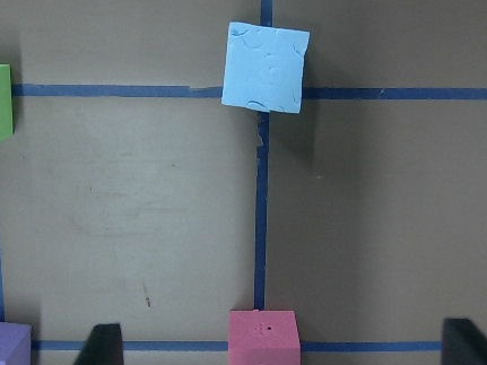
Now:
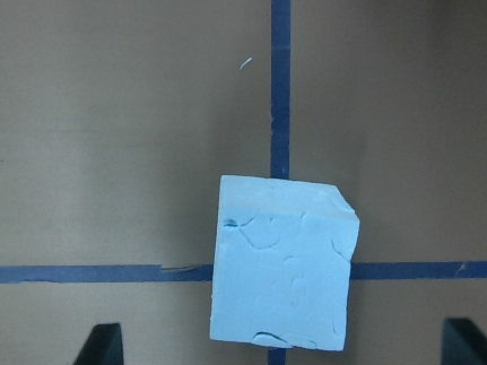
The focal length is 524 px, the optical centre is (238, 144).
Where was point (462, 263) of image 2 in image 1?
[382, 89]
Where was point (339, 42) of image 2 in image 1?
out of view
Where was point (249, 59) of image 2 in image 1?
out of view
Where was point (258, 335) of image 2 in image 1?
[249, 102]
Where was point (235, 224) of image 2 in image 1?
[237, 33]
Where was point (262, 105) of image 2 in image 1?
out of view
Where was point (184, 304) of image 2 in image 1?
[204, 113]
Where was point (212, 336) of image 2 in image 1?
[224, 102]
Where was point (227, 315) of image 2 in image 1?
[232, 89]
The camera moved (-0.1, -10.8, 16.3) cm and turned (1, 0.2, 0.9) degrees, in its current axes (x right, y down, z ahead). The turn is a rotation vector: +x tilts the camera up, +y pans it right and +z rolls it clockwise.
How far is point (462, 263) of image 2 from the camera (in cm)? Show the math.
Same point in image 1: (382, 89)
Lens distortion: small
Corrected for the turn = (382, 89) rotated by (-1, -0.2, -0.9) degrees = (379, 96)
Disparity in y = 96 - 263 = -167 px
Pixels from centre = 96 - 144 = -48 px
Depth = (focal length * move down - pixels from centre * move ahead) / disparity = (524 * (-10.8) - (-48) * 16.3) / (-167) = (-5659.2 - (-782.4)) / (-167) = -4876.8 / (-167) = 29.2 cm
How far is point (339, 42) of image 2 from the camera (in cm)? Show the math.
Same point in image 1: out of view, so can't triangulate
Estimated depth ~ 26.5 cm
